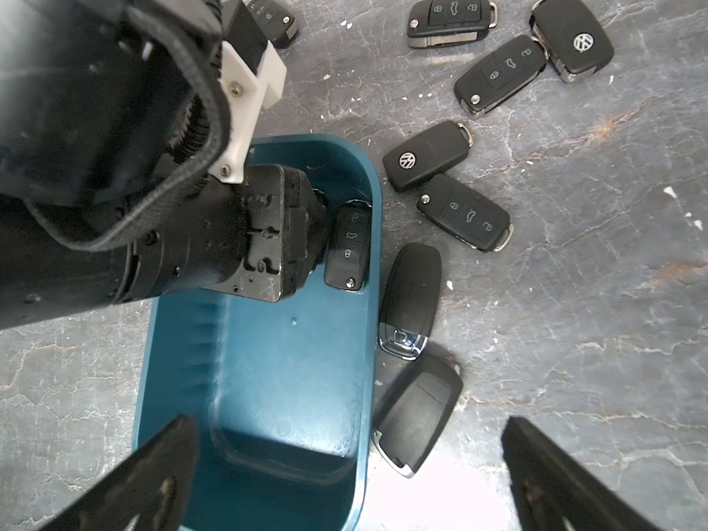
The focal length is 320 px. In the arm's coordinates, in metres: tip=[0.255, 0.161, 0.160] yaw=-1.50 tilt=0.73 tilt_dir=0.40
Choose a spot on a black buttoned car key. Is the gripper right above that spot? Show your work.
Black buttoned car key: at (447, 21)
Going straight down, the gripper lands at: (409, 370)
Gap right in the image: about 0.039 m
Gap up in the image: about 0.252 m
Image right, in the arm's axes = (cos(yaw), sin(yaw)) = (cos(-1.50), sin(-1.50)) = (0.071, -0.997)
Image up, in the arm's axes = (-sin(yaw), cos(yaw)) = (0.997, 0.071)
Move = gap right * image right + gap up * image up = 0.039 * (0.071, -0.997) + 0.252 * (0.997, 0.071) = (0.254, -0.021) m
New position = tip + move = (0.255, 0.161) + (0.254, -0.021) = (0.509, 0.140) m
Length of the move = sqrt(0.254^2 + (-0.021)^2) = 0.255 m
Lined up (within 0.02 m)? 0.255 >= 0.02, so no
